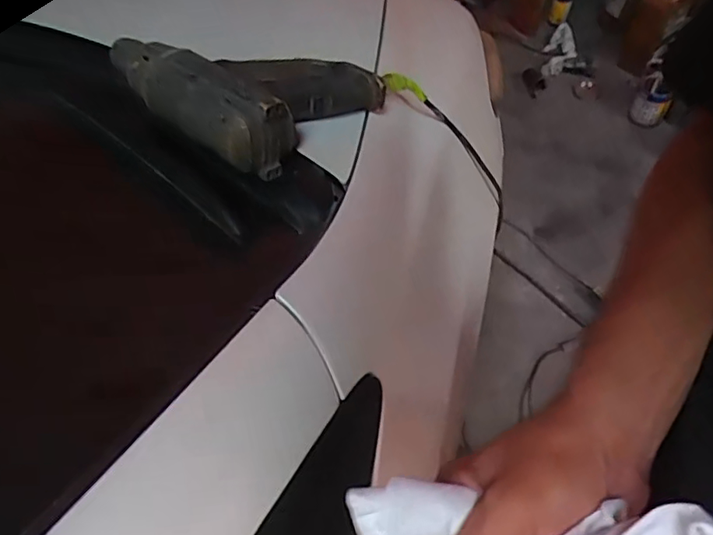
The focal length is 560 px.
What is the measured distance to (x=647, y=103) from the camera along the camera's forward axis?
1757 millimetres

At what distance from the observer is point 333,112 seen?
1.903 feet

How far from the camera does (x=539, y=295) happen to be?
1574mm

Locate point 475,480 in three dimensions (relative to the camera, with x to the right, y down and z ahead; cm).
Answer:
(6.3, 11.3, 29.6)

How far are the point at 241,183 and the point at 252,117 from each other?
63mm

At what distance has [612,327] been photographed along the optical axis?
1.028 feet

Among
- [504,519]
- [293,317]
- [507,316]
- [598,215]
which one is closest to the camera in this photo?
[504,519]

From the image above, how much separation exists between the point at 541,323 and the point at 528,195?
379 mm

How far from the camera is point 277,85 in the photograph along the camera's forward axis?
0.543 m

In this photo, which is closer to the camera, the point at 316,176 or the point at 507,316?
the point at 316,176

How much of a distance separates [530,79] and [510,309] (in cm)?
95.3

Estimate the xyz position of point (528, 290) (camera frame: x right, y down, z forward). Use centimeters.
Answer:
(48.4, 6.5, 157.3)

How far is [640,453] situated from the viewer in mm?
285

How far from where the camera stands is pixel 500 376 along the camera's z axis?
1.469 m

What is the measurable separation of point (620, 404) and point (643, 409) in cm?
1.2

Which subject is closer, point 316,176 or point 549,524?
point 549,524

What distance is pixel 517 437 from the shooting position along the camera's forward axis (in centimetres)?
29.3

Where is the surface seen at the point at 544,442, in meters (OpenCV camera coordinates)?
(0.095, 0.088, 0.283)

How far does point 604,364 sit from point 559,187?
58.75 inches

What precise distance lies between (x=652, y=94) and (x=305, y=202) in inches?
65.41

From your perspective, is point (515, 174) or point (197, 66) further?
point (515, 174)

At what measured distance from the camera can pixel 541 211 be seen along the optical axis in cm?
165.5

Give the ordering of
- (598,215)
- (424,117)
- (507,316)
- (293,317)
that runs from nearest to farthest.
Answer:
(293,317), (424,117), (507,316), (598,215)
